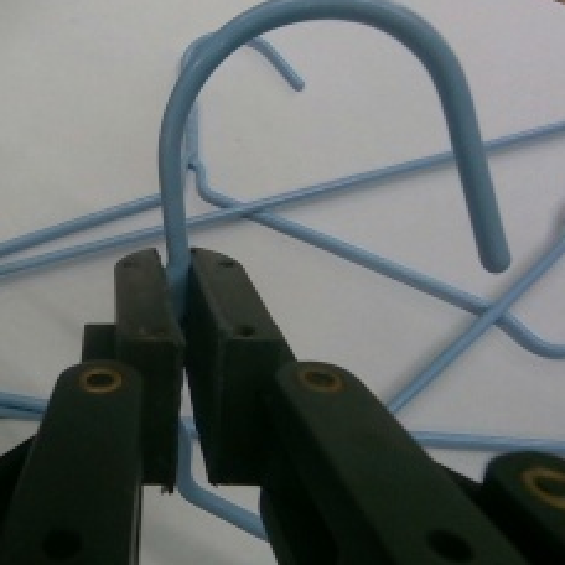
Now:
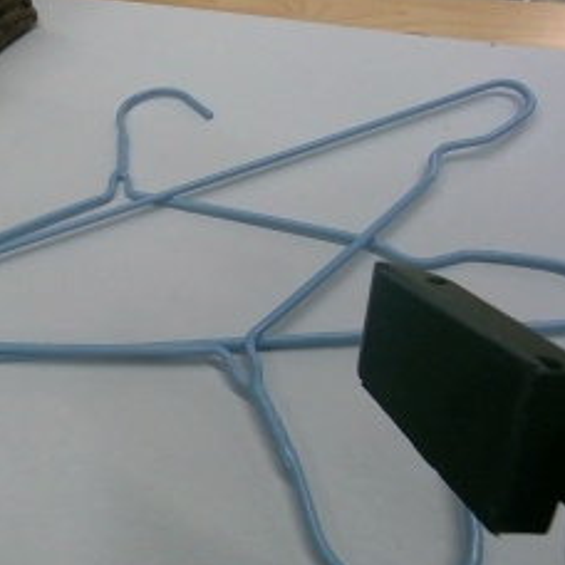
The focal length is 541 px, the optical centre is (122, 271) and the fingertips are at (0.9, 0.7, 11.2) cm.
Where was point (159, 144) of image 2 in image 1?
[236, 119]
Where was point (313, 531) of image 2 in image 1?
out of view
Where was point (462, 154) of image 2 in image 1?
out of view
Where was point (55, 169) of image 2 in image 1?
[103, 137]
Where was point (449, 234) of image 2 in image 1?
out of view
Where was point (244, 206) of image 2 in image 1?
[349, 236]
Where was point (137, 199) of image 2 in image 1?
[221, 206]
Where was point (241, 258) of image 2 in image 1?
[347, 312]
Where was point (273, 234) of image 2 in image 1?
[383, 281]
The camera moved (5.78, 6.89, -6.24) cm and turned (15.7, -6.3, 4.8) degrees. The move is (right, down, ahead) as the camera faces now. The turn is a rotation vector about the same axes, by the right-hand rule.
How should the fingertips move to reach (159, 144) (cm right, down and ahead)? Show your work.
Same point in image 1: (236, 119)
Lens distortion: small
Without the rotation = (236, 119) rotated by (-15.7, 6.3, -4.8) degrees = (287, 258)
Parallax in x = 287 - 159 = 128 px
Pixels from centre = 287 - 122 = 165 px
Depth = (focal length · move right - pixels from centre · move ahead) / parallax = (541 · 5.78 - 165 · (-6.24)) / 128 = (3126.98 - (-1029.6)) / 128 = 4156.58 / 128 = 32.5 cm
Right of the camera = (x - centre x) · depth / focal length = (159 - 122) · 32.5 / 541 = 2.2 cm
Down from the camera = (y - centre y) · depth / focal length = (144 - 271) · 32.5 / 541 = -7.6 cm
From the fingertips = (right, down, depth) - fingertips = (2.2, -7.6, 32.5) - (0.9, 0.7, 11.2) = (1.3, -8.3, 21.3) cm
If I closed now, would that point be between the fingertips? no
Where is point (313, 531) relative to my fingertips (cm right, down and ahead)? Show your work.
Same point in image 1: out of view, so can't triangulate
Estimated depth ≈ 17.1 cm
Right of the camera = (x - centre x) · depth / focal length = (313 - 122) · 17.1 / 541 = 6.0 cm
Down from the camera = (y - centre y) · depth / focal length = (531 - 271) · 17.1 / 541 = 8.2 cm
From the fingertips = (right, down, depth) - fingertips = (6.0, 8.2, 17.1) - (0.9, 0.7, 11.2) = (5.1, 7.5, 5.9) cm
If I closed now, would that point be between the fingertips? no
